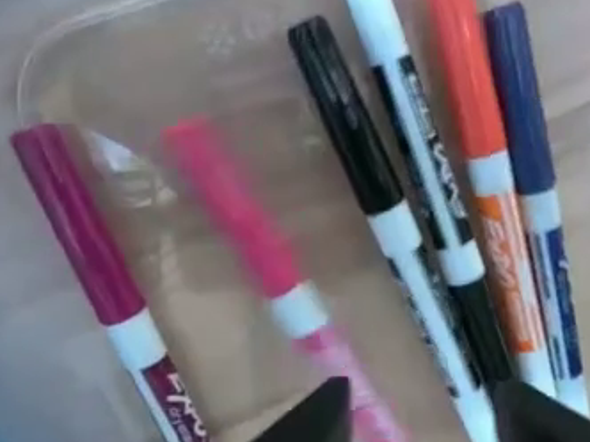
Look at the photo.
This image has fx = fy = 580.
Which should a helper touch first if told to work through the objects from right to left in this photo, the blue marker at (505, 20) or the pink marker at (205, 162)?
the blue marker
Which half of the picture would contain the blue marker at (505, 20), right or left, after a flip that keeps the top and bottom edges where they are?
left
